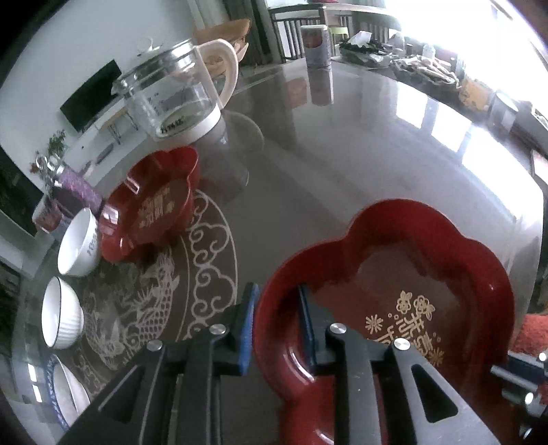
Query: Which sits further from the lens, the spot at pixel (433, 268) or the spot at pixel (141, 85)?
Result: The spot at pixel (141, 85).
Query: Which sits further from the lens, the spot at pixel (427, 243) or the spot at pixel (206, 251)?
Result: The spot at pixel (206, 251).
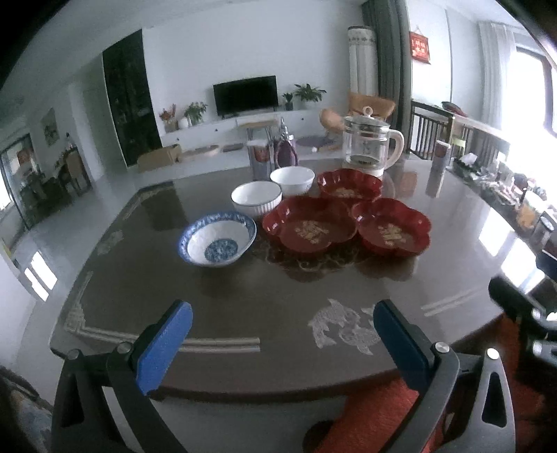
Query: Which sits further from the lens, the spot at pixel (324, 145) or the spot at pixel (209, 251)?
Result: The spot at pixel (324, 145).
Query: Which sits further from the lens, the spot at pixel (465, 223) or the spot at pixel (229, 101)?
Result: The spot at pixel (229, 101).
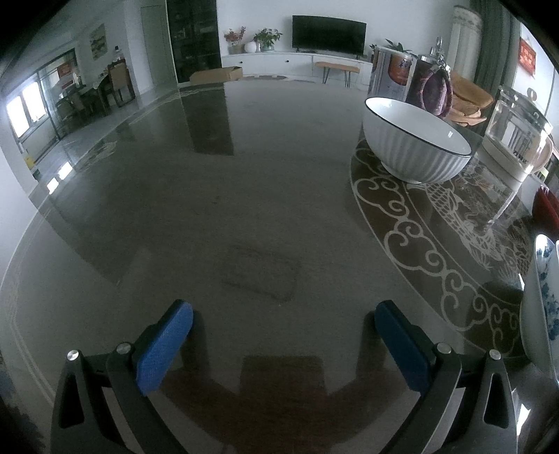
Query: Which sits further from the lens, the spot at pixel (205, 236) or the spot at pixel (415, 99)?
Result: The spot at pixel (415, 99).
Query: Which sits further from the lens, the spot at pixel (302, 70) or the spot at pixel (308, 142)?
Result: The spot at pixel (302, 70).
